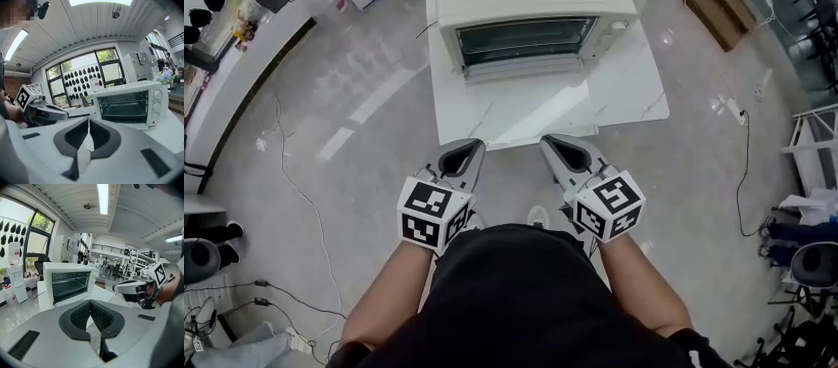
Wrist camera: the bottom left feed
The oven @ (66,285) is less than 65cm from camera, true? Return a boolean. true
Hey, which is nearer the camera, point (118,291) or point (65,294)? point (118,291)
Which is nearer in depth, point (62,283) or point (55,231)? point (62,283)
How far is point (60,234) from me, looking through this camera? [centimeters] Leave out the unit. 170.4
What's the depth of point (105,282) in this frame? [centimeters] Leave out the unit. 310.5
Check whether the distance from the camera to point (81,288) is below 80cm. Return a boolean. true
